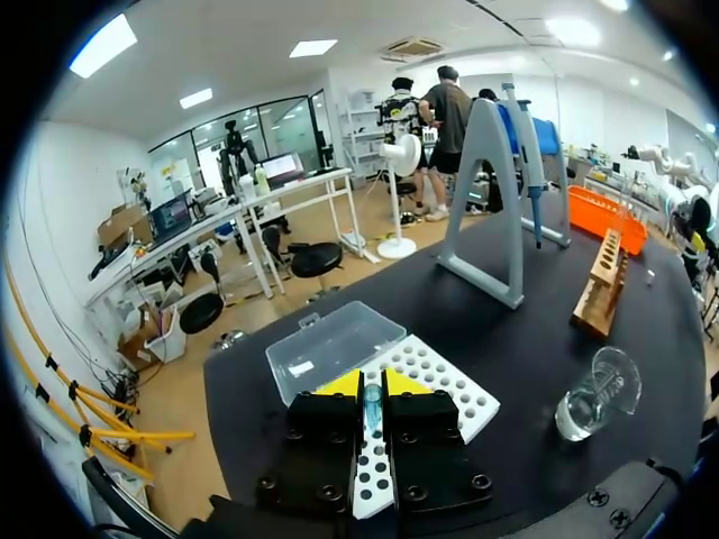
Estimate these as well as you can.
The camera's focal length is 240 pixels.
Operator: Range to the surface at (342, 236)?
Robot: 224 cm
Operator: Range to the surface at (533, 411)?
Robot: 18 cm
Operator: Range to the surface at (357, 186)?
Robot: 414 cm
